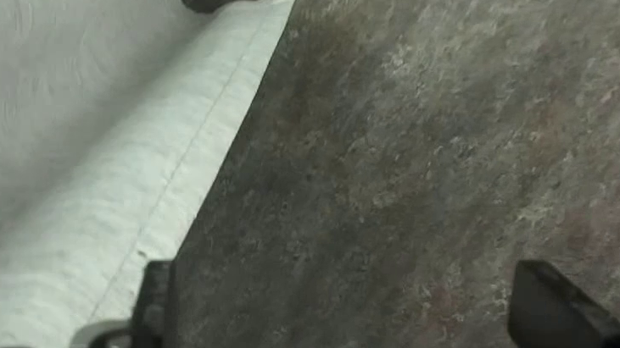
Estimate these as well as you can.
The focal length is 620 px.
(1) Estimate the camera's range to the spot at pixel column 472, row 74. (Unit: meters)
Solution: 1.460 meters.
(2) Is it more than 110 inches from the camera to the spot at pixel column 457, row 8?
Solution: no
